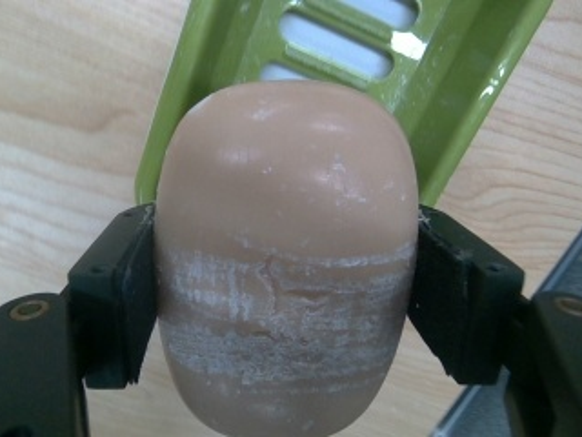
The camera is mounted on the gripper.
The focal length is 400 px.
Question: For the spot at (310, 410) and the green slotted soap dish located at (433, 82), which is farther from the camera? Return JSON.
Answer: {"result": "green slotted soap dish located at (433, 82)"}

